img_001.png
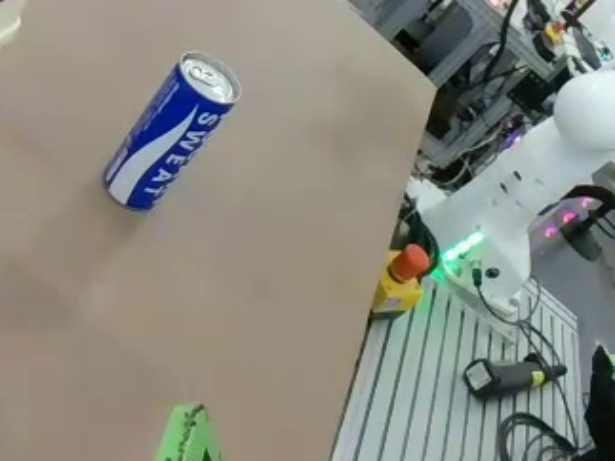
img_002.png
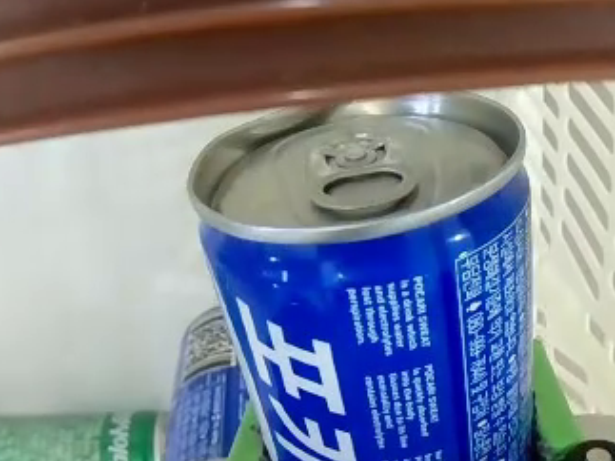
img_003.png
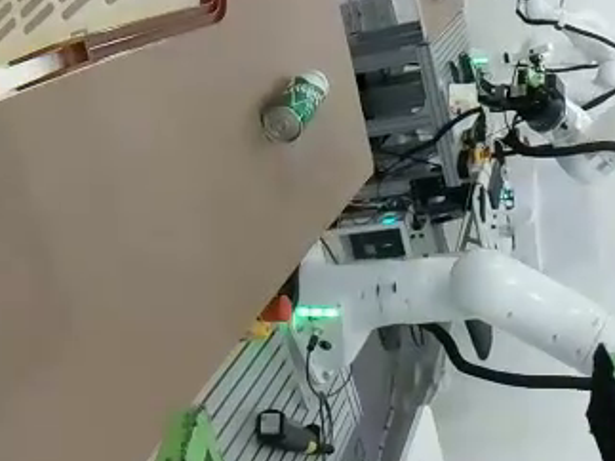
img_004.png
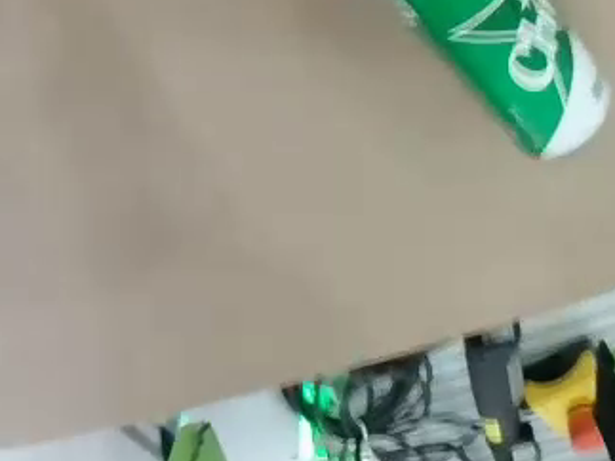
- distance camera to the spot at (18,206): 396 mm.
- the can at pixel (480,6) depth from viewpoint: 245 mm.
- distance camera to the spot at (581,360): 657 mm.
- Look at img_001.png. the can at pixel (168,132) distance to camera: 497 mm.
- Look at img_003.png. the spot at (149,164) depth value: 637 mm.
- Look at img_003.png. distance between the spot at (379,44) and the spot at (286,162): 2291 mm.
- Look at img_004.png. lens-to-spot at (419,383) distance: 663 mm.
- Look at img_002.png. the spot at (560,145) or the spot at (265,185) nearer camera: The spot at (265,185).
